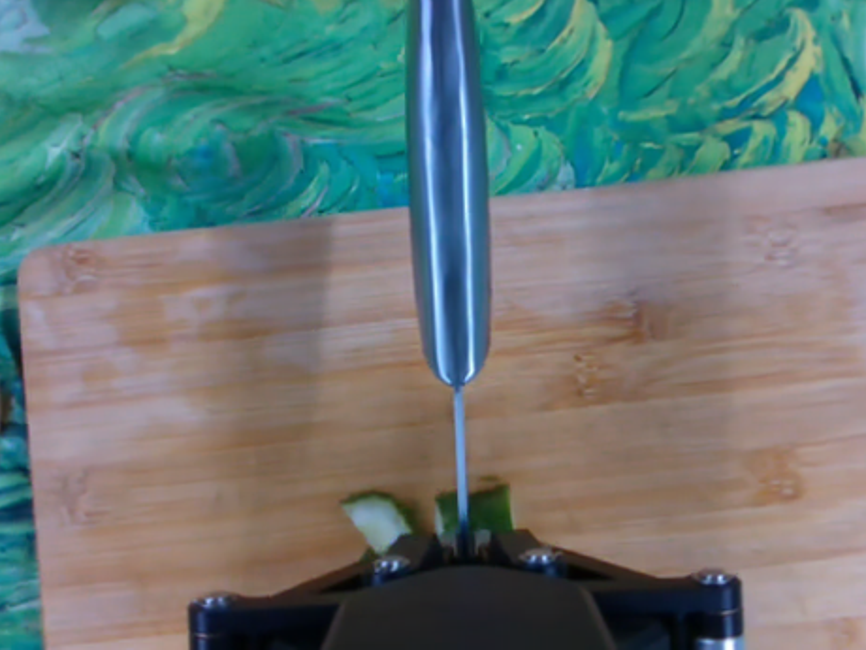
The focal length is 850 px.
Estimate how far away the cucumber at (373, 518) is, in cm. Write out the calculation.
Physical size ≈ 1.7 cm
Edge pixels: (358, 530), (397, 502)
Size in pixels = sqrt((397 - 358)^2 + (530 - 502)^2) = 48 px
Depth = focal length * physical size / size in pixels = 850 * 1.7 / 48 = 30.1 cm
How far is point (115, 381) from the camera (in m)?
0.31
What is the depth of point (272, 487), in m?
0.30
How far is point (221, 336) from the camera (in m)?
0.31
